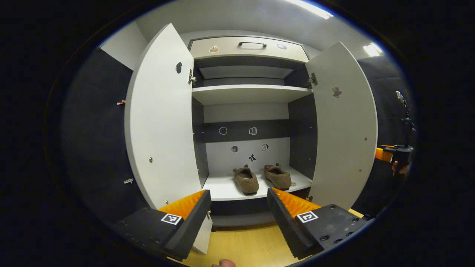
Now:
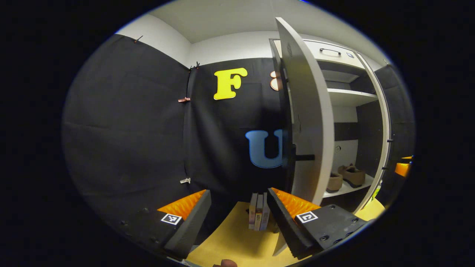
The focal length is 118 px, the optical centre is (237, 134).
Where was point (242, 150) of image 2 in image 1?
hidden
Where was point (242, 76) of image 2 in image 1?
hidden
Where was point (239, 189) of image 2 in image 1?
hidden
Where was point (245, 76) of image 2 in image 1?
hidden
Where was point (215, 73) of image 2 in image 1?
hidden
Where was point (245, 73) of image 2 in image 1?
hidden
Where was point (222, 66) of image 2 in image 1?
hidden
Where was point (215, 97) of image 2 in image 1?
hidden
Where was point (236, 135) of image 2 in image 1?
hidden
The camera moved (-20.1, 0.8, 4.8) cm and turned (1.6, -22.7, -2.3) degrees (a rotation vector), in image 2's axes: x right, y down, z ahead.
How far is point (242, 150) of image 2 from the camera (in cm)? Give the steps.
In image 1: hidden, so can't triangulate
Estimated depth ≈ 91.0 cm
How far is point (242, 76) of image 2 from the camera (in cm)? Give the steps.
In image 1: hidden, so can't triangulate
Estimated depth ≈ 91.7 cm
